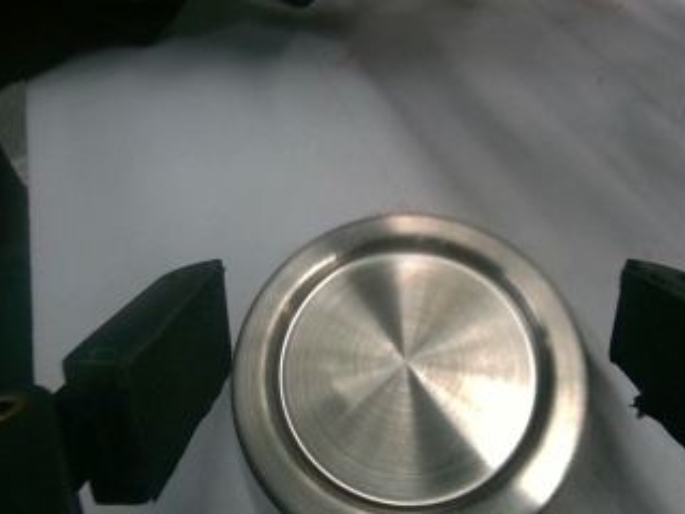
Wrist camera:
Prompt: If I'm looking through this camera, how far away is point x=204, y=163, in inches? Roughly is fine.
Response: It's 6 inches away.

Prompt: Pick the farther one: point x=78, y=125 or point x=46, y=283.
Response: Point x=78, y=125 is the more distant one.

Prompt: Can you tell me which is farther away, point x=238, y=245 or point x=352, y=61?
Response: Point x=352, y=61 is further.

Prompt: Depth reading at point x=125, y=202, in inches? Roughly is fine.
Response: 6 inches or so.

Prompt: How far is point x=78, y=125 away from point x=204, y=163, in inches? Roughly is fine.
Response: approx 2 inches

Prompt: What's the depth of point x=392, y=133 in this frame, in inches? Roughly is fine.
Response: Looks like 6 inches.

